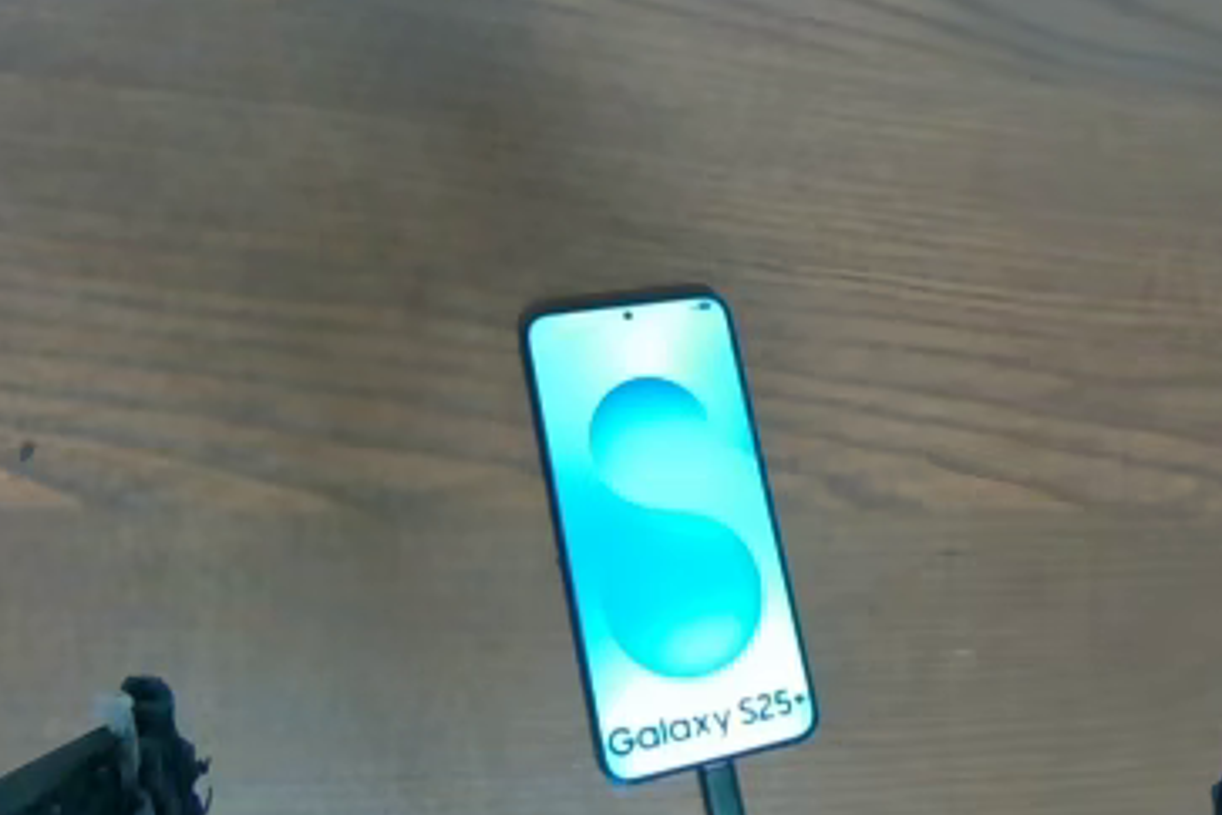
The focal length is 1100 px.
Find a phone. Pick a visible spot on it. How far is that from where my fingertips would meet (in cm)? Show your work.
Where the fingertips would meet: pixel (705, 795), depth ≈ 9.5 cm
Phone: pixel (695, 675), depth ≈ 35.7 cm
Forward = object depth - fingertip depth = 35.7 - 9.5 = 26.2 cm
Right of the fingertips ≈ -0.6 cm
Down from the fingertips ≈ 5.3 cm
Distance = √(forward² + right² + down²) = √(26.2² + (-0.6)² + 5.3²) = 26.7 cm
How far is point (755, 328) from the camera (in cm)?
40.5
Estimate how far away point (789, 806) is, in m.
0.363
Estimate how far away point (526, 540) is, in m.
0.360
